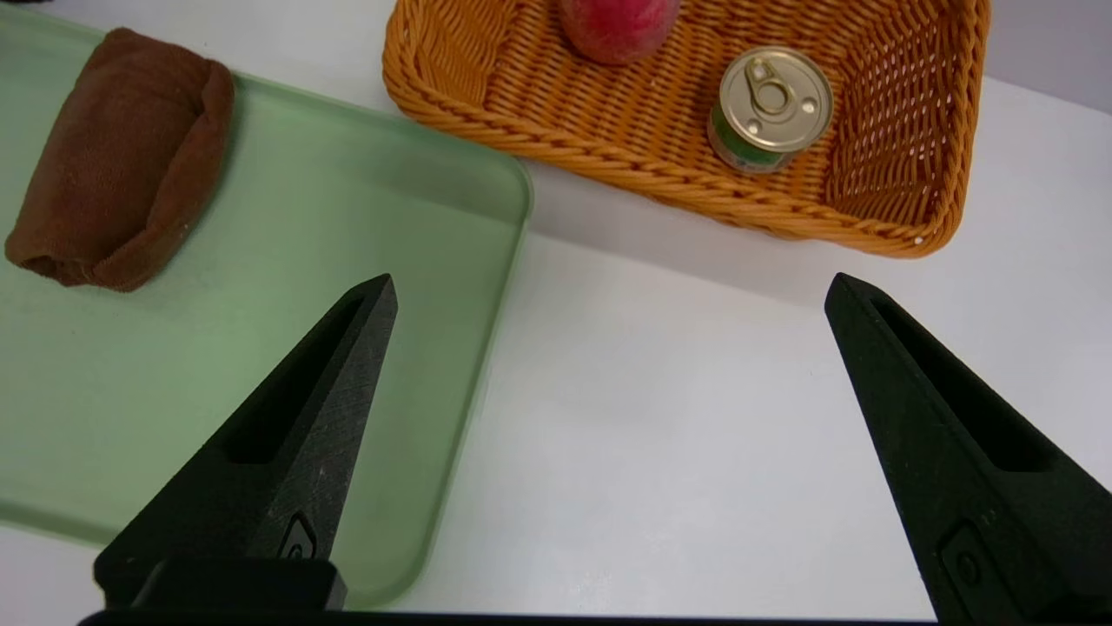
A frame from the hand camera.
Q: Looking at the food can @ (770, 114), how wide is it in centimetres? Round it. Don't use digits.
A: Six centimetres.
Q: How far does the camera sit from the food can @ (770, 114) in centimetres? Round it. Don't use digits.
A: Thirty-two centimetres.
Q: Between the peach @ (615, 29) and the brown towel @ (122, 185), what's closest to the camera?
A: The brown towel.
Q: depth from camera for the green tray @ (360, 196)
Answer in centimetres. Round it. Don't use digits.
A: Thirty-four centimetres.
